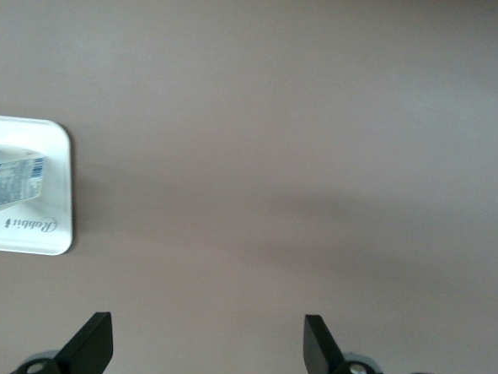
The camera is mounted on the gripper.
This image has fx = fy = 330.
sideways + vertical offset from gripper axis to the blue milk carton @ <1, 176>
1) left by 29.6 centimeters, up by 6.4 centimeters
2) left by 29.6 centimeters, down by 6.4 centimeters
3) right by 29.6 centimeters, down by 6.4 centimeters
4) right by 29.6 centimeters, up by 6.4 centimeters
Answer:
1) left by 29.6 centimeters, up by 6.4 centimeters
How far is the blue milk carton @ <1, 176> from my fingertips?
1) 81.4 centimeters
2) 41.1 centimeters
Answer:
2) 41.1 centimeters
